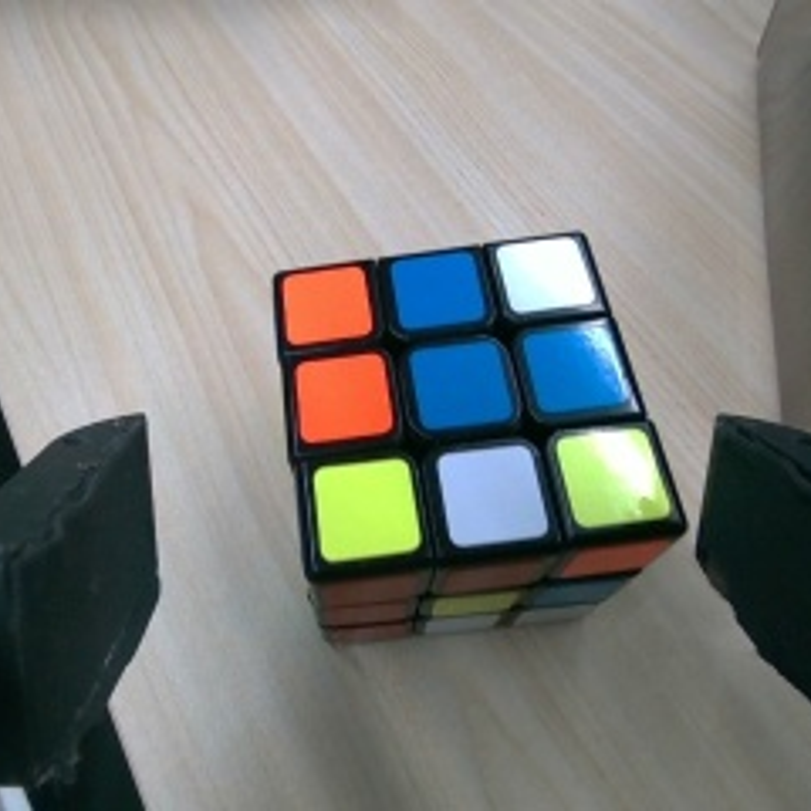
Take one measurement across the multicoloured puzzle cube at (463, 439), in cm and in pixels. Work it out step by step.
Real span ≈ 5.5 cm
Edges: (292, 462), (644, 415)
Span in the image = √((644 - 292)² + (462 - 415)²) = 355 px
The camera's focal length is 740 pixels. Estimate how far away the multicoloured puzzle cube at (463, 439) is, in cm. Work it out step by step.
Depth = focal length × real span / span in the image = 740 × 5.5 / 355 = 11.5 cm
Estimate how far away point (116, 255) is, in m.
0.205
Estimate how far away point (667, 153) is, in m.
0.215
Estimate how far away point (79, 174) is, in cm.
21.9
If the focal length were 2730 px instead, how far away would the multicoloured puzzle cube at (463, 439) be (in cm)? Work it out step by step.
Depth = focal length × real span / span in the image = 2730 × 5.5 / 355 = 42.3 cm
